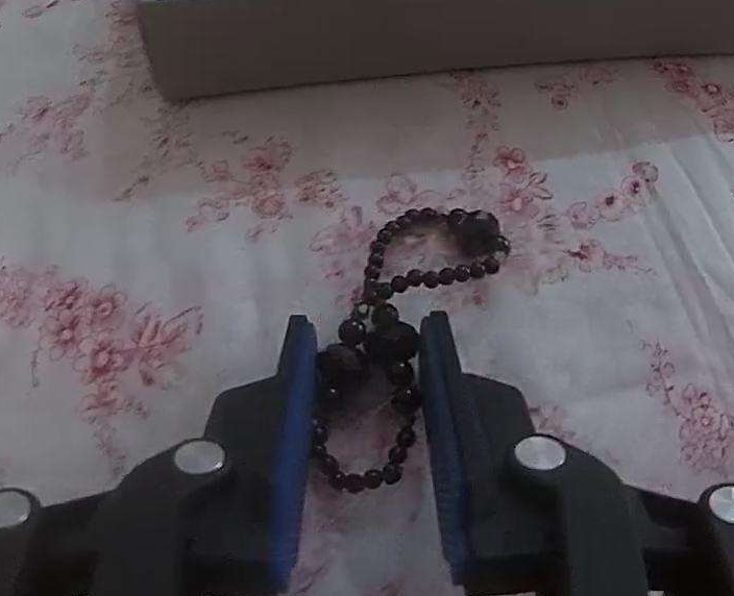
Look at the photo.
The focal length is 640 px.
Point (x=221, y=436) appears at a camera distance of 3.4 inches.
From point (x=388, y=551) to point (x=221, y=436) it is 1.8 inches.
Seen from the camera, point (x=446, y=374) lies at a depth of 3.9 inches.
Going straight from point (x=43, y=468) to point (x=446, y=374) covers 3.3 inches.
